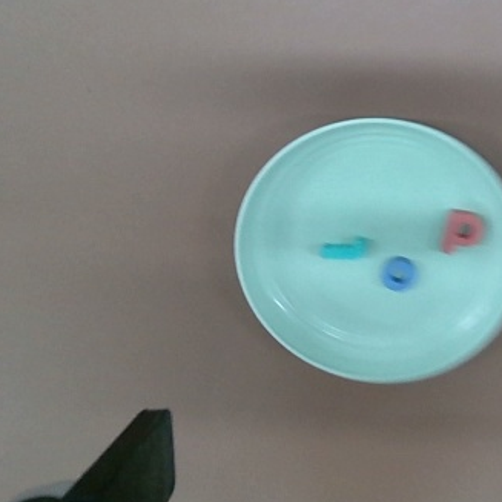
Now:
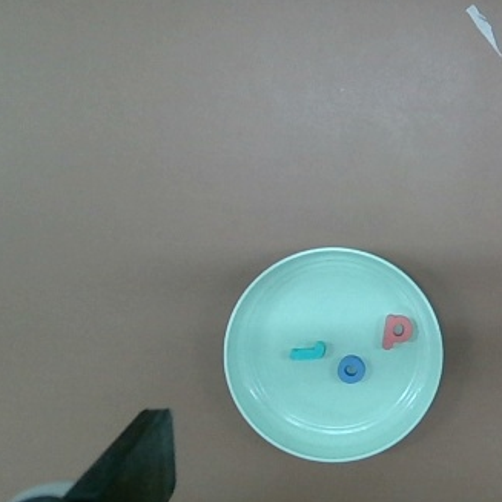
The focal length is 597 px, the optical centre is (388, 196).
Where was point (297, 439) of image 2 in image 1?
[328, 352]
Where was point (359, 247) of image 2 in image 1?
[418, 119]
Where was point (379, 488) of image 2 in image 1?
[425, 407]
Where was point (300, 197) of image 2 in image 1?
[339, 41]
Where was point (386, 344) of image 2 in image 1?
[446, 247]
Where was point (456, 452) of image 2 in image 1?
out of view
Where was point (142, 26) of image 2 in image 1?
out of view
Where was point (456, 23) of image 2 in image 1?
out of view
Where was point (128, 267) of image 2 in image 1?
[109, 128]
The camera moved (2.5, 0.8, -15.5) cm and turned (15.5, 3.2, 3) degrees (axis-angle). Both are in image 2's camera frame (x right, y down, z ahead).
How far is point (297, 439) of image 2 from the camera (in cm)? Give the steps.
Match in image 1: (328, 352)
Lens distortion: small
With the camera's turn undone = (328, 352) rotated by (-15.5, -3.2, -3) degrees = (299, 549)
Shift in y = 549 − 439 = 110 px
Pixels from centre = 549 − 196 = 353 px
Depth = (focal length × move down − pixels from centre × move ahead) / shift = (597 × 0.8 − 353 × (-15.5)) / 110 = (477.6 − (-5471.5)) / 110 = 5949.1 / 110 = 54.1 cm
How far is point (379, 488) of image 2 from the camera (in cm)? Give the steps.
Match in image 1: (425, 407)
Lens distortion: small
With the camera's turn undone = (425, 407) rotated by (-15.5, -3.2, -3) degrees = (412, 611)
Shift in y = 611 − 488 = 123 px
Pixels from centre = 611 − 196 = 415 px
Depth = (focal length × move down − pixels from centre × move ahead) / shift = (597 × 0.8 − 415 × (-15.5)) / 123 = (477.6 − (-6432.5)) / 123 = 6910.1 / 123 = 56.2 cm
